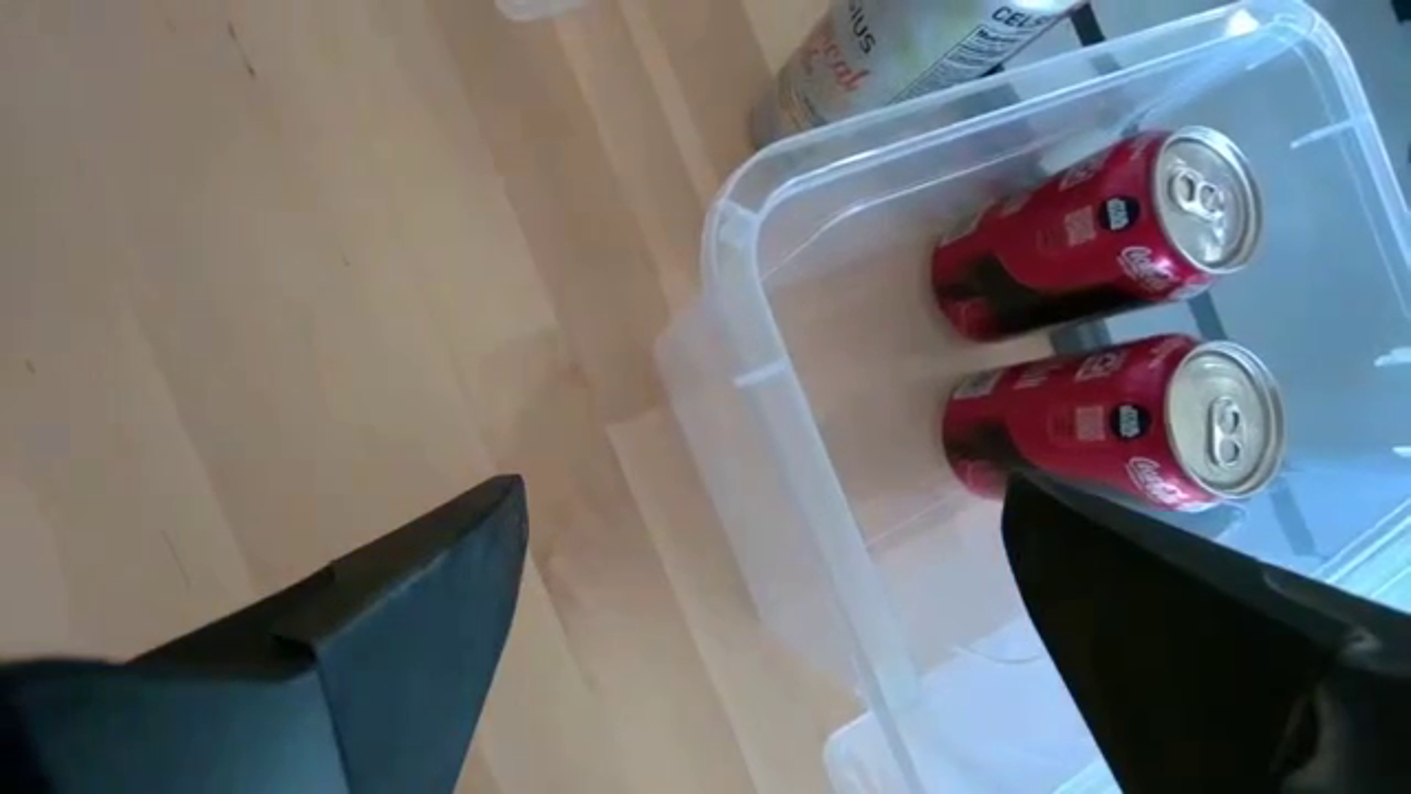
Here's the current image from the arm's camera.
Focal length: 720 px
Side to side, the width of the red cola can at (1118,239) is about 5.8 cm.
